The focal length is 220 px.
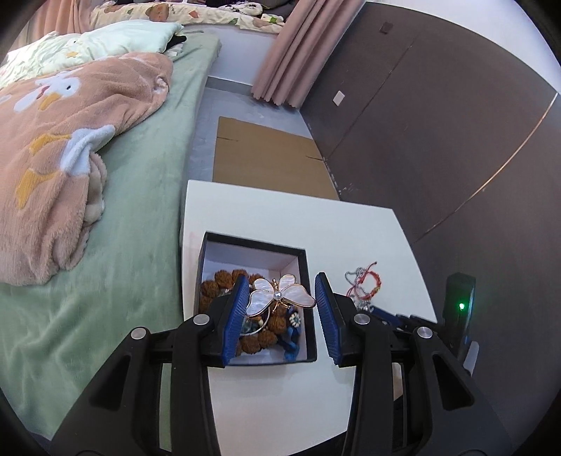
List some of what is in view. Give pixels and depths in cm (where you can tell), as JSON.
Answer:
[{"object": "white table", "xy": [350, 224], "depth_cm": 38.0}, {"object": "open black box", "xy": [305, 266], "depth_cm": 22.2}, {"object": "brown bead bracelet", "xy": [217, 284]}, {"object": "butterfly brooch", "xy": [280, 296], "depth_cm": 12.4}]

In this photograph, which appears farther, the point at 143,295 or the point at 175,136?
the point at 175,136

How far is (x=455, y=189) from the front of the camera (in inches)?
22.90

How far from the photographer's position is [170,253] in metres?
0.23

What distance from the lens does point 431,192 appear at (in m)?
0.68

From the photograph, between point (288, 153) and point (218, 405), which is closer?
point (218, 405)

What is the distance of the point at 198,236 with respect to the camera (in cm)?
24.7

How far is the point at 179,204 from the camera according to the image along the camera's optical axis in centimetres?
27.2

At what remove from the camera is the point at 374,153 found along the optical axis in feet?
3.18

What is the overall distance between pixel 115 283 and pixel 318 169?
1233 millimetres

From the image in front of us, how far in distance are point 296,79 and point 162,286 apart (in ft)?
5.58

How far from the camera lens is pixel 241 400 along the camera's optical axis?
0.526ft

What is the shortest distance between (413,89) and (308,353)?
109.8cm

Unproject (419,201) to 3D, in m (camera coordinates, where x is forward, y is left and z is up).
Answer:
(0.734, -0.557, 0.093)

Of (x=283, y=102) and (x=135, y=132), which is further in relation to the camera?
(x=283, y=102)

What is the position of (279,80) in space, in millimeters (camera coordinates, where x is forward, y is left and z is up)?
(1339, 8, 1064)

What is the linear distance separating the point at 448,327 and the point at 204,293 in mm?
241

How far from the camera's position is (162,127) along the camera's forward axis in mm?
334
